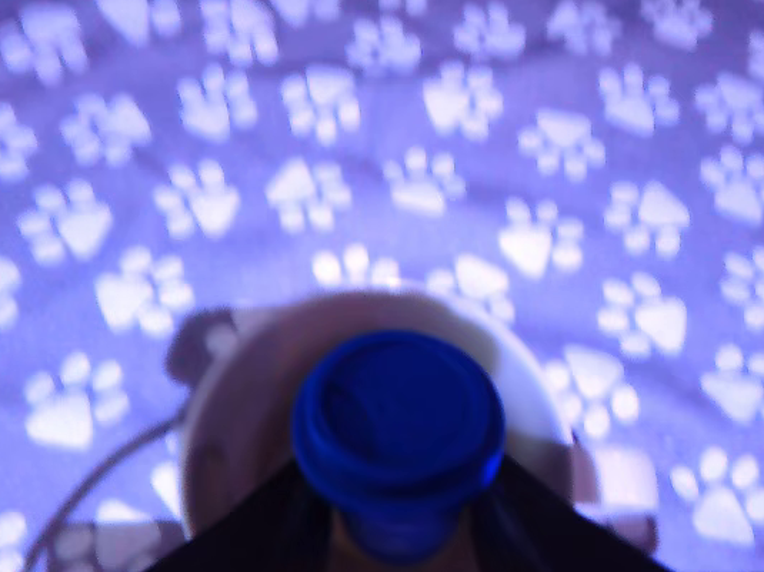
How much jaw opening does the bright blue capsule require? 3.0 centimetres
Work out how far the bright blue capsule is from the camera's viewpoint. 9.3 centimetres
